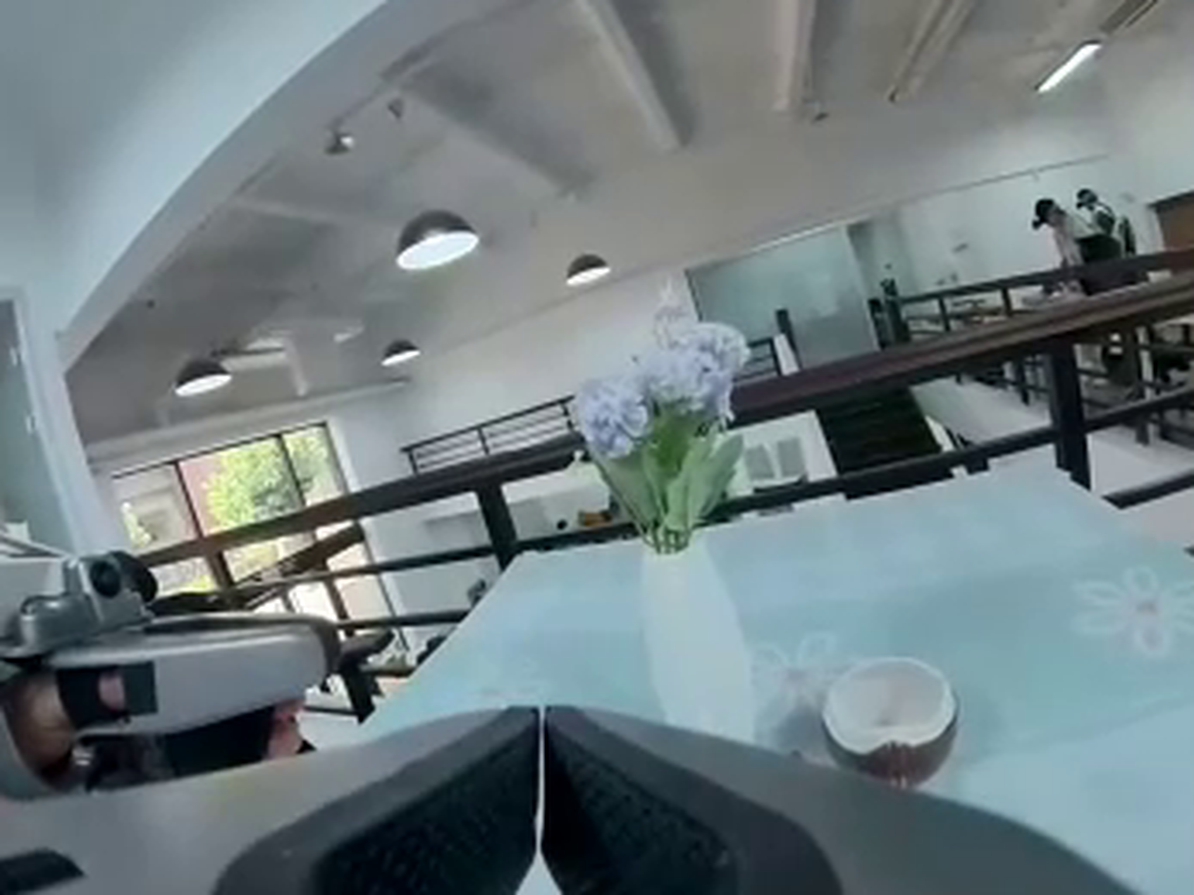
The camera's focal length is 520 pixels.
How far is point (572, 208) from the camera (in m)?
6.002
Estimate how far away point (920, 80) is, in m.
4.050
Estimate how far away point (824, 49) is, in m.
3.841
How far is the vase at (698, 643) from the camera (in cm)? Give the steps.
Physical size: about 6.7 cm
Opposite edges: (649, 651), (741, 637)
Size in pixels = sqrt((741 - 649)^2 + (651 - 637)^2) = 93 px
Distance = focal length * physical size / size in pixels = 520 * 6.7 / 93 = 37.5 cm
